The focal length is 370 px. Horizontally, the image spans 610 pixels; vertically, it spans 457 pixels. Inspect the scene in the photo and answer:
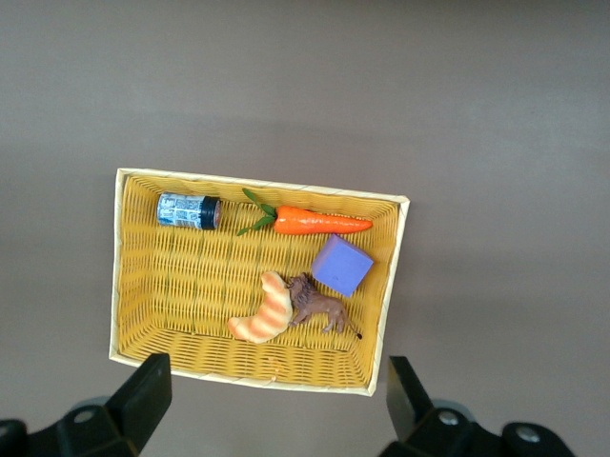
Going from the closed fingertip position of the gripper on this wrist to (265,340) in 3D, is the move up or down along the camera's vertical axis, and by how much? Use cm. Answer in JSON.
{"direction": "down", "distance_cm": 10.4}

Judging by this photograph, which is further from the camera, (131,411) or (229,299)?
(229,299)

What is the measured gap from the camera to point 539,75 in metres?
0.526

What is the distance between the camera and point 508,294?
1.875 feet

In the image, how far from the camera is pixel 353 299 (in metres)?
0.565

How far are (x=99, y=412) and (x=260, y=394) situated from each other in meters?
0.537

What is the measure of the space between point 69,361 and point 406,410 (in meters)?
0.650

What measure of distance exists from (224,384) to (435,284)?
14.68 inches

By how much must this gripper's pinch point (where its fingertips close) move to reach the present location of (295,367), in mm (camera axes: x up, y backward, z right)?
(-146, -384, -6)

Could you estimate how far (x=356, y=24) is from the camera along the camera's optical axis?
20.33 inches

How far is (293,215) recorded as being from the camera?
51.9 centimetres

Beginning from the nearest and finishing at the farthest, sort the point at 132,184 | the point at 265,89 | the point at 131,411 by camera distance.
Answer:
the point at 131,411
the point at 132,184
the point at 265,89

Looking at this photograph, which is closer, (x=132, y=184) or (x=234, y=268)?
(x=132, y=184)

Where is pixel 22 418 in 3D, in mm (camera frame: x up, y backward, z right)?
(-312, -605, -471)

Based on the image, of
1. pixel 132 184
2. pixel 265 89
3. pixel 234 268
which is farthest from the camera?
pixel 234 268

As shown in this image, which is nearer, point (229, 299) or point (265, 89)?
point (265, 89)

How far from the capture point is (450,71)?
20.68 inches

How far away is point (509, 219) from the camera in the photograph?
0.555 metres

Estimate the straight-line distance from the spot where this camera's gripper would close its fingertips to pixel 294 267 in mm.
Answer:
399

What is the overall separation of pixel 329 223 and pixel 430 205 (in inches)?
6.19

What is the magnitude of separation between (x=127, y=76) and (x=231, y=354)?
437 millimetres

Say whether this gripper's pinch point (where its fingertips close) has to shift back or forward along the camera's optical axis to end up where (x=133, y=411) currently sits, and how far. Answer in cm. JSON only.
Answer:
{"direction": "back", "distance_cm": 4.7}

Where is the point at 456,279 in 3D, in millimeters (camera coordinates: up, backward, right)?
(-77, -569, 230)

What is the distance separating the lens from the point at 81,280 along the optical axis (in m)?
0.572

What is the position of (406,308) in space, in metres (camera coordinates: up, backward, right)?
(-0.124, -0.576, 0.155)

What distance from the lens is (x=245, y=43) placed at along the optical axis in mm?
520

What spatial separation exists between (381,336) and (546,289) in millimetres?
281
